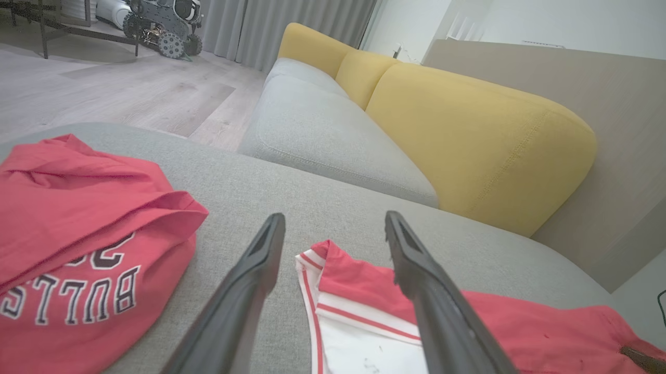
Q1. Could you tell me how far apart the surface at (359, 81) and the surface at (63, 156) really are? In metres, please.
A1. 1.871 m

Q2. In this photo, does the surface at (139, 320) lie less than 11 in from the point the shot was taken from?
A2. yes

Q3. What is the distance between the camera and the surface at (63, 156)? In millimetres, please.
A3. 176 mm

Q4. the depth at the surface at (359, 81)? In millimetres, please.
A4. 1818 mm

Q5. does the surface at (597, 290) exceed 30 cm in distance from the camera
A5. yes

